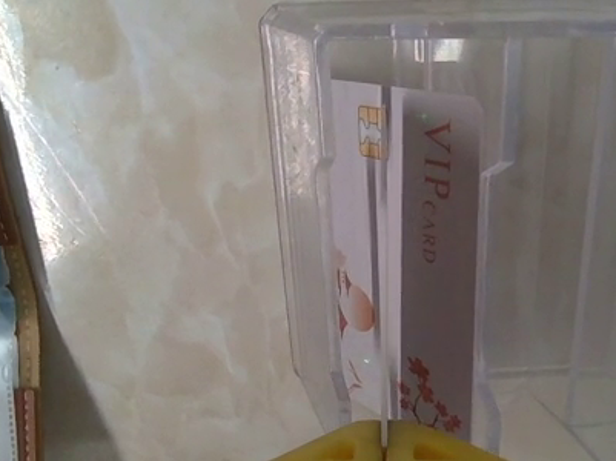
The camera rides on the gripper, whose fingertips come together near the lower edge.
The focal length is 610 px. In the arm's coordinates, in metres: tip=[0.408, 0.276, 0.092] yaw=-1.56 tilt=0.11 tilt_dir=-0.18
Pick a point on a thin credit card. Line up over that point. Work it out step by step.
Thin credit card: pixel (384, 249)
Spot straight below the gripper: (380, 308)
Error right in the picture ≈ 0.001 m
Error up in the picture ≈ 0.014 m
Picture right, in the arm's axes = (cos(yaw), sin(yaw)) = (cos(-1.56), sin(-1.56)) = (0.011, -1.000)
Picture up, in the arm's axes = (-sin(yaw), cos(yaw)) = (1.000, 0.011)
Move = error right × picture right + error up × picture up = 0.001 × (0.011, -1.000) + 0.014 × (1.000, 0.011) = (0.014, -0.001) m
Goal = tip + move = (0.408, 0.276) + (0.014, -0.001) = (0.422, 0.275) m
Distance to move = √(0.014² + (-0.001)²) = 0.014 m
Lined up before moving (within 0.02 m)? 0.014 < 0.02, so yes
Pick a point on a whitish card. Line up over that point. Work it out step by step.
Whitish card: pixel (355, 234)
Spot straight below the gripper: (380, 308)
Error right in the picture ≈ -0.006 m
Error up in the picture ≈ 0.015 m
Picture right, in the arm's axes = (cos(yaw), sin(yaw)) = (cos(-1.56), sin(-1.56)) = (0.011, -1.000)
Picture up, in the arm's axes = (-sin(yaw), cos(yaw)) = (1.000, 0.011)
Move = error right × picture right + error up × picture up = -0.006 × (0.011, -1.000) + 0.015 × (1.000, 0.011) = (0.015, 0.006) m
Goal = tip + move = (0.408, 0.276) + (0.015, 0.006) = (0.423, 0.282) m
Distance to move = √(0.015² + 0.006²) = 0.016 m
Lined up before moving (within 0.02 m)? 0.016 < 0.02, so yes
